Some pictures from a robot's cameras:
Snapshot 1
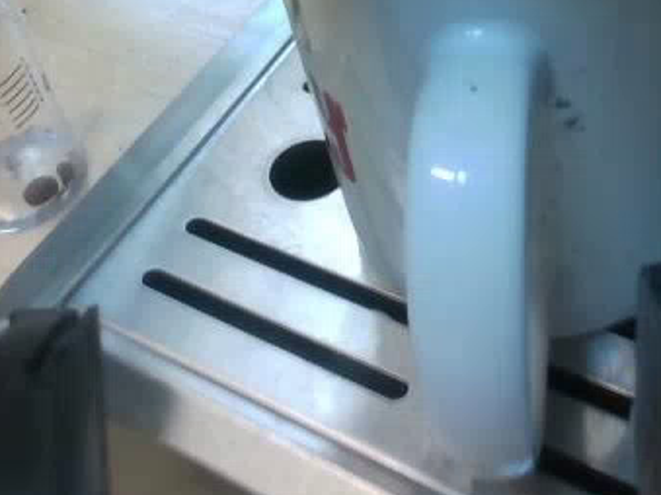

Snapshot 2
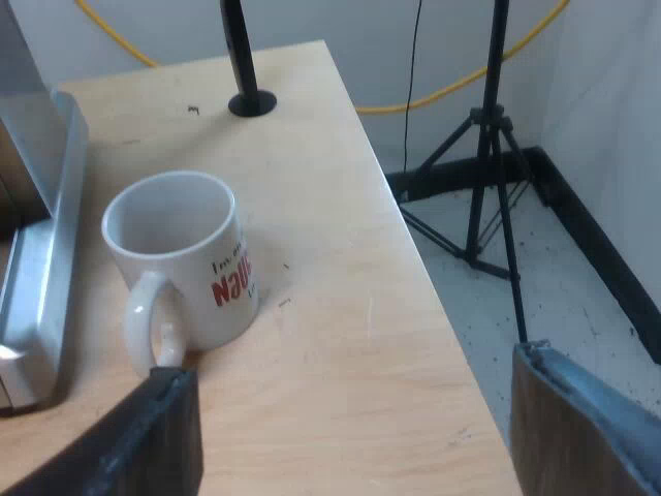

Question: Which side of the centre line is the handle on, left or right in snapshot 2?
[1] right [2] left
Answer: [2] left

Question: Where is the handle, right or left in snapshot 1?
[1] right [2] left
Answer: [1] right

